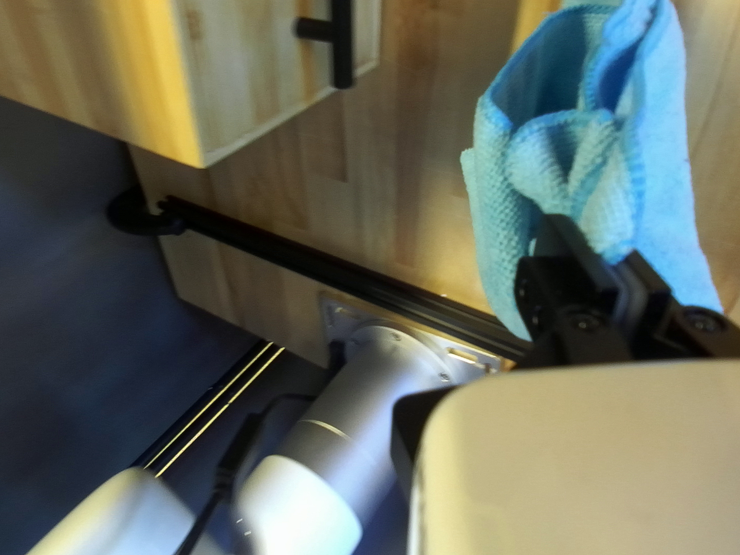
How much distance separates the camera from the light blue towel near (581,155) in mm?
Answer:
Around 139 millimetres.
Find the real distance, not the image one, between the light blue towel near (581,155) and the chest near (171,70). (in mm)
Answer:
About 172 millimetres apart.
How far away from the viewer does the surface at (352,140) sit in mm?
Answer:
Around 408 millimetres.
